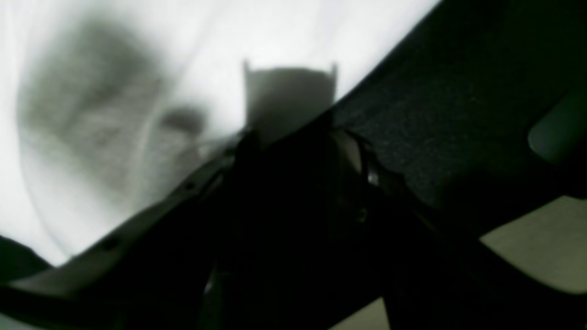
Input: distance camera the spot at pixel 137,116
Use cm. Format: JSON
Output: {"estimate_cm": 10.9}
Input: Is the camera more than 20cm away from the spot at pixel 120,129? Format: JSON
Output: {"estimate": false}
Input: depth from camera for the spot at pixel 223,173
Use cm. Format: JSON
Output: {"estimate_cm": 8.8}
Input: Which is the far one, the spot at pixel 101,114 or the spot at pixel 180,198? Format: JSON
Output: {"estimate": "spot at pixel 101,114"}
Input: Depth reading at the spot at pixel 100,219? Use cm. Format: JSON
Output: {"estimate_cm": 12.5}
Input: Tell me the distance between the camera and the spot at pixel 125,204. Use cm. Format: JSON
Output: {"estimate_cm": 12.2}
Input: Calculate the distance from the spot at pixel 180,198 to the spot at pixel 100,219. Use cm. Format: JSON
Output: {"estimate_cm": 8.4}
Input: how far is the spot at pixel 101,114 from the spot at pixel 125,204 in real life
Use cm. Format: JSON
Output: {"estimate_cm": 4.4}
